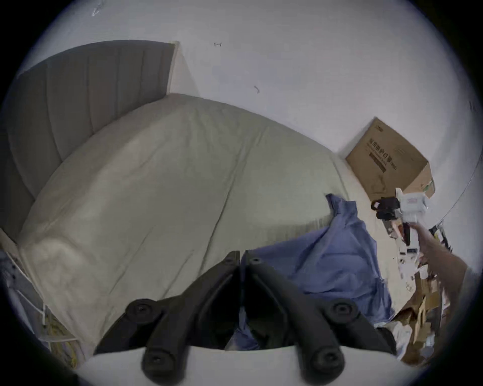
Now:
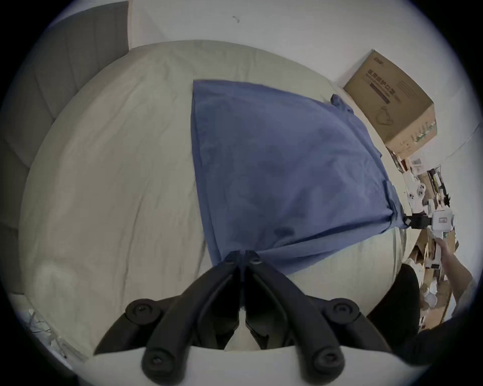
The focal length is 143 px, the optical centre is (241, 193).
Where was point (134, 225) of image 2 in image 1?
[139, 254]
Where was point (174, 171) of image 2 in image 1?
[174, 228]
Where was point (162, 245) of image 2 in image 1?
[154, 272]
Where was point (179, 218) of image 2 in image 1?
[169, 259]
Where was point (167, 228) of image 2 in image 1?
[160, 263]
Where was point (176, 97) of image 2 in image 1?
[189, 167]
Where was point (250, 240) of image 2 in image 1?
hidden
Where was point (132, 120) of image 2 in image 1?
[153, 176]
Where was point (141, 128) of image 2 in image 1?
[158, 187]
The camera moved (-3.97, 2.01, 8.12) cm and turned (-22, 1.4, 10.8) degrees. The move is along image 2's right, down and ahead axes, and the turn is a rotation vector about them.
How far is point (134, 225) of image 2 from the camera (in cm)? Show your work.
In image 1: (139, 254)
Lens distortion: too large to triangulate
Estimated depth ≈ 12.9 cm
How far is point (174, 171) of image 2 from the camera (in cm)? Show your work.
In image 1: (174, 228)
Lens distortion: too large to triangulate
Estimated depth ≈ 16.3 cm
